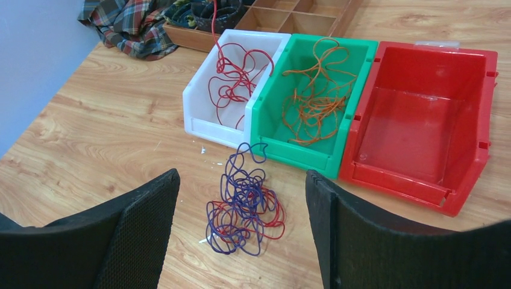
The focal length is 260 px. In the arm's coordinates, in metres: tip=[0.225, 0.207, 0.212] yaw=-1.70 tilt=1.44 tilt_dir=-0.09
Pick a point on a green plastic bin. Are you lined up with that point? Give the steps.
Green plastic bin: pixel (318, 156)
Going straight down, the gripper lands at: (295, 244)
Error right in the image ≈ 0.043 m
Error up in the image ≈ 0.090 m
Image right, in the arm's axes = (cos(yaw), sin(yaw)) = (cos(-1.70), sin(-1.70)) = (-0.129, -0.992)
Image up, in the arm's axes = (-sin(yaw), cos(yaw)) = (0.992, -0.129)
Move = error right × image right + error up × image up = 0.043 × (-0.129, -0.992) + 0.090 × (0.992, -0.129) = (0.084, -0.054) m
Goal = tip + move = (0.225, 0.207) + (0.084, -0.054) = (0.309, 0.153) m
Distance to move = √(0.084² + (-0.054)²) = 0.100 m
Lined up (within 0.02 m)? 0.100 ≥ 0.02, so no
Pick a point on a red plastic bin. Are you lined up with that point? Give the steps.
Red plastic bin: pixel (416, 156)
Going straight down, the gripper lands at: (295, 244)
Error right in the image ≈ 0.161 m
Error up in the image ≈ 0.096 m
Image right, in the arm's axes = (cos(yaw), sin(yaw)) = (cos(-1.70), sin(-1.70)) = (-0.129, -0.992)
Image up, in the arm's axes = (-sin(yaw), cos(yaw)) = (0.992, -0.129)
Move = error right × image right + error up × image up = 0.161 × (-0.129, -0.992) + 0.096 × (0.992, -0.129) = (0.074, -0.172) m
Goal = tip + move = (0.225, 0.207) + (0.074, -0.172) = (0.299, 0.035) m
Distance to move = √(0.074² + (-0.172)²) = 0.187 m
Lined up (within 0.02 m)? 0.187 ≥ 0.02, so no
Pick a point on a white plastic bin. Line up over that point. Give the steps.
White plastic bin: pixel (203, 126)
Going straight down, the gripper lands at: (295, 244)
Error right in the image ≈ -0.118 m
Error up in the image ≈ 0.168 m
Image right, in the arm's axes = (cos(yaw), sin(yaw)) = (cos(-1.70), sin(-1.70)) = (-0.129, -0.992)
Image up, in the arm's axes = (-sin(yaw), cos(yaw)) = (0.992, -0.129)
Move = error right × image right + error up × image up = -0.118 × (-0.129, -0.992) + 0.168 × (0.992, -0.129) = (0.182, 0.095) m
Goal = tip + move = (0.225, 0.207) + (0.182, 0.095) = (0.407, 0.302) m
Distance to move = √(0.182² + 0.095²) = 0.205 m
Lined up before the move (within 0.02 m)? 0.205 ≥ 0.02, so no
